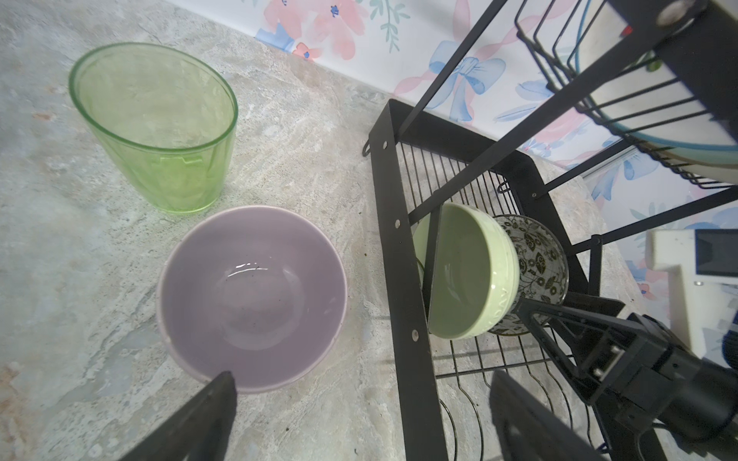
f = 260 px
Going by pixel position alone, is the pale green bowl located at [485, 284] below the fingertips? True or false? false
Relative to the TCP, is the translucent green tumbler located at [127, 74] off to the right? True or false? false
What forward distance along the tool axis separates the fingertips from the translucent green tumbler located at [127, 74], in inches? roughly 5.3 inches
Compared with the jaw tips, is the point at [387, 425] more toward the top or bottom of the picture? bottom
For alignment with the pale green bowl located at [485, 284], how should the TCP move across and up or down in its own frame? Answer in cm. right: 9.7 centimetres, then down: 3.3 centimetres
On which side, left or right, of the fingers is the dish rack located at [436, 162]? right
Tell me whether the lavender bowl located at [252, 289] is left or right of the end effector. left
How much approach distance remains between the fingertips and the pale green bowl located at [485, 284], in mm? roughly 101 millimetres
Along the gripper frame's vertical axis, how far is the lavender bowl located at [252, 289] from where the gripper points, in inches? down: 1.8 inches
